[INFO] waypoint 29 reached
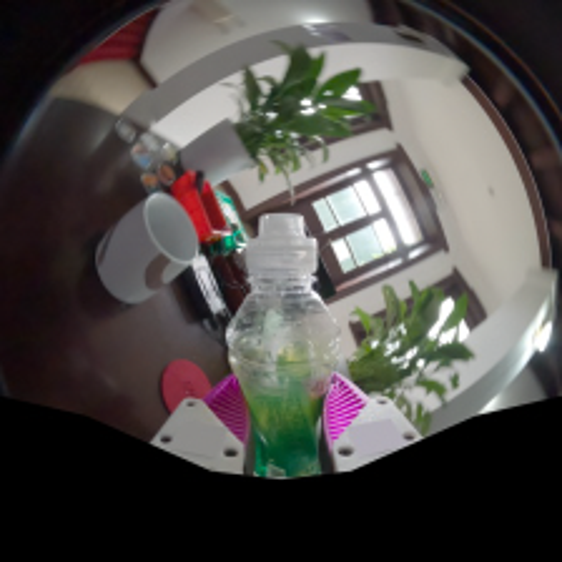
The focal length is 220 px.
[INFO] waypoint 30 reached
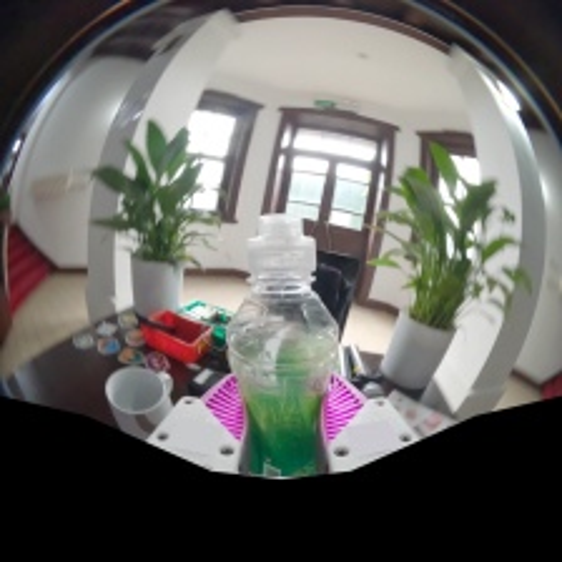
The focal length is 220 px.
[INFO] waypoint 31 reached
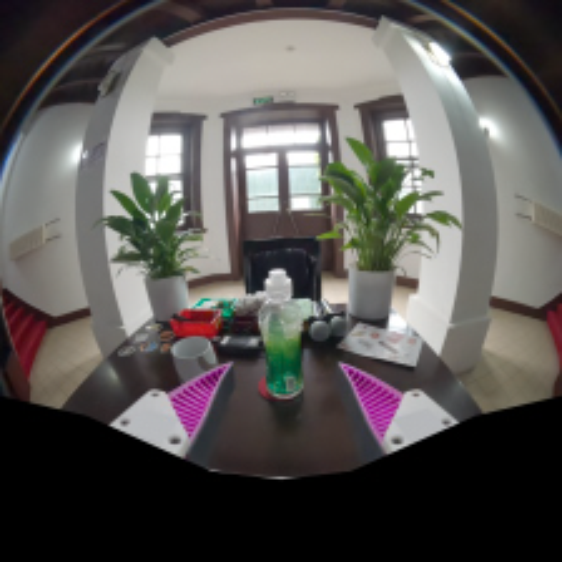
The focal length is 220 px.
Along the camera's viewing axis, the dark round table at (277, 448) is 25.6 centimeters out.
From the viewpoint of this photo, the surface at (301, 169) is 333.8 centimeters away.
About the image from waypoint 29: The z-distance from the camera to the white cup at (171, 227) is 22.5 centimeters.
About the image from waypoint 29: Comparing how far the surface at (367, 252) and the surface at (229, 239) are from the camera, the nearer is the surface at (229, 239).
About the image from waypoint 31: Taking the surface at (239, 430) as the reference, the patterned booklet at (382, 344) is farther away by 20.8 centimeters.
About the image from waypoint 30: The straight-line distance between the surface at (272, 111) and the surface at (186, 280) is 302.8 centimeters.
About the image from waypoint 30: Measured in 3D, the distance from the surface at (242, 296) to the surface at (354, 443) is 281.1 centimeters.
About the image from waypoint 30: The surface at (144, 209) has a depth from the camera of 41.8 centimeters.
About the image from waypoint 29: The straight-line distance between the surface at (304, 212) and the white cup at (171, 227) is 345.7 centimeters.
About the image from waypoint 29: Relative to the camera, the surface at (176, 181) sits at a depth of 36.0 centimeters.
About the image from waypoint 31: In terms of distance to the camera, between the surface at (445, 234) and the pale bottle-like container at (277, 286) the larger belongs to the surface at (445, 234).
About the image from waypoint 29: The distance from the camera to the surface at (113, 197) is 21.4 centimeters.
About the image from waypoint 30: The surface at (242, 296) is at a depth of 281.3 centimeters.
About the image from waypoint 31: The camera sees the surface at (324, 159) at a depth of 317.4 centimeters.
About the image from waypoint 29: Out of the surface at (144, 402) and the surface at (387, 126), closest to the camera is the surface at (144, 402).
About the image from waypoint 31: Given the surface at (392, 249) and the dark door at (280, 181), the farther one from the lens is the dark door at (280, 181).
